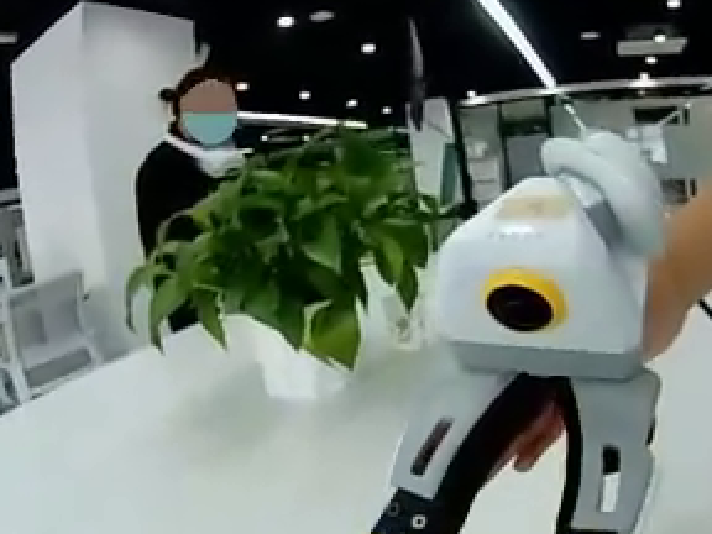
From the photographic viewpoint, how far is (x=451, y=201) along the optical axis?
197.6 centimetres

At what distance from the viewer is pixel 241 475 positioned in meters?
0.48

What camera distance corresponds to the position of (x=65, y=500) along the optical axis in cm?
46.0

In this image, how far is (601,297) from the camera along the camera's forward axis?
155mm

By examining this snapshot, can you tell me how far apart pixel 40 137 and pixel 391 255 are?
345.4 cm

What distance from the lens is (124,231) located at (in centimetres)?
303.7

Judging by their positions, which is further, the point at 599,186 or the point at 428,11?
the point at 428,11

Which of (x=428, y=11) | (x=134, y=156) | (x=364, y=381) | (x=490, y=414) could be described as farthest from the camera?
(x=428, y=11)

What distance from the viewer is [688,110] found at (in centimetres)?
484.5

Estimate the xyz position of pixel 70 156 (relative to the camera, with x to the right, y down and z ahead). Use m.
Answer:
(-1.825, -0.731, 2.934)

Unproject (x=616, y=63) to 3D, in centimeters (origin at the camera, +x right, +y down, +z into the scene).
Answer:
(290.3, -240.9, 512.0)

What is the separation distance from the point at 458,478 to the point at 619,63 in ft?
20.46

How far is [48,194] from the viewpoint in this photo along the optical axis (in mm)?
3105

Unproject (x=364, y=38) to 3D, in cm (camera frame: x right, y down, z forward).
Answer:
(5.0, -228.0, 485.4)

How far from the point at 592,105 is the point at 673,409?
5.72 meters

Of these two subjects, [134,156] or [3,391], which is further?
[134,156]

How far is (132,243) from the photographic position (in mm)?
3073

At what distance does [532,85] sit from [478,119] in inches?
31.19

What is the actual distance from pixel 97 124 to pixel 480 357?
331.8 centimetres

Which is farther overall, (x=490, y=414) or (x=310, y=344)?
(x=310, y=344)

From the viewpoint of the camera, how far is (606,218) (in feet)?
0.53

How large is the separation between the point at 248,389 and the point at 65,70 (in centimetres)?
313.1

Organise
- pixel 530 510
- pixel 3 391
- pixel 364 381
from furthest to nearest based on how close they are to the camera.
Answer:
1. pixel 3 391
2. pixel 364 381
3. pixel 530 510
